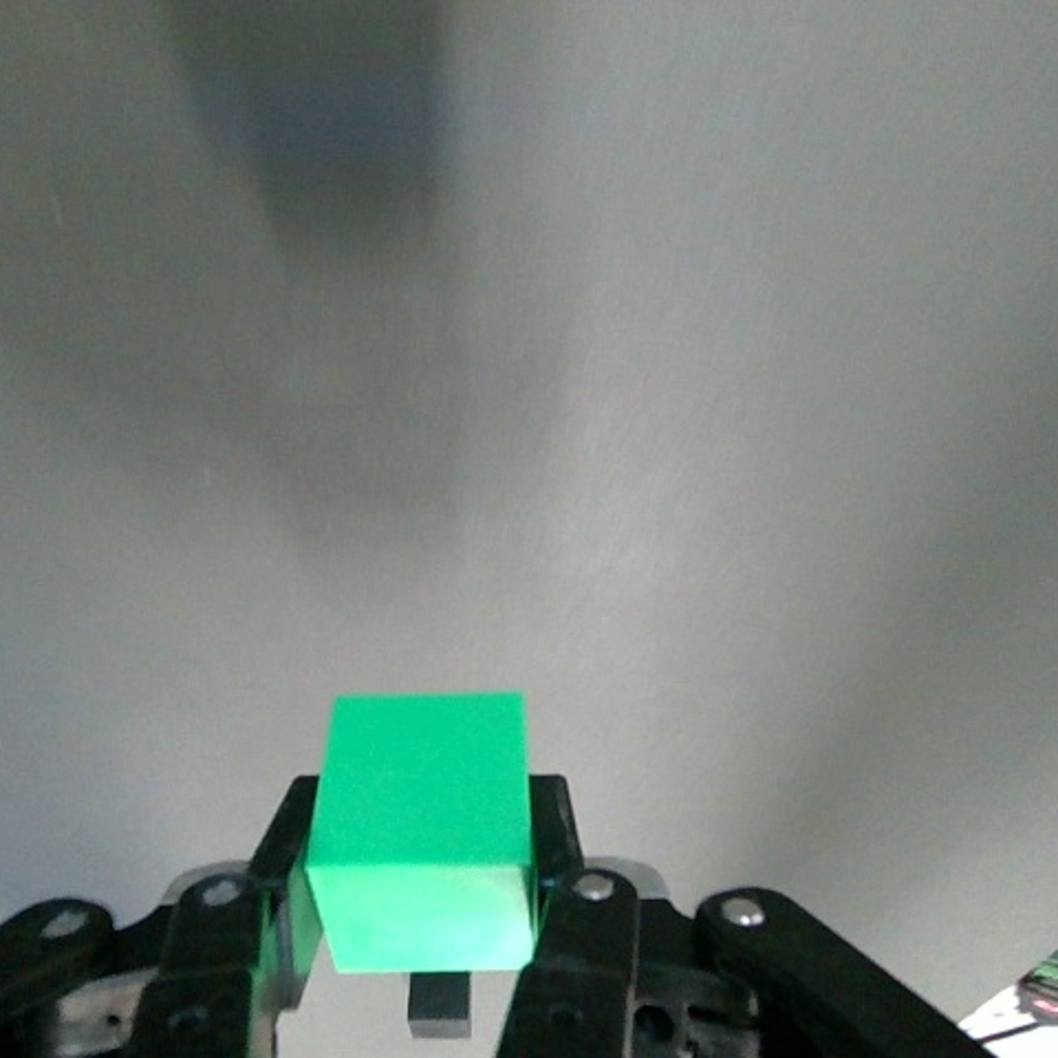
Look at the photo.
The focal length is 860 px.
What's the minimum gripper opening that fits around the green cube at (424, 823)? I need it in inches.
1.3
